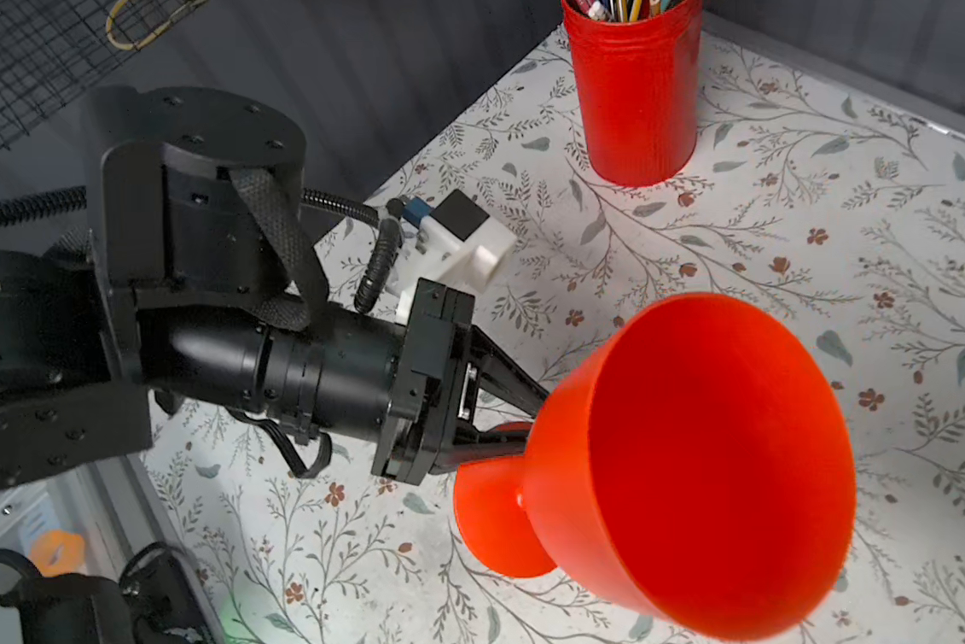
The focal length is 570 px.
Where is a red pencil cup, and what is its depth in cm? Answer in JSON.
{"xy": [635, 60], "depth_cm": 43.8}
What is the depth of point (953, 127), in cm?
50.4
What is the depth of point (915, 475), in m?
0.39
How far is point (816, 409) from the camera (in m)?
0.17
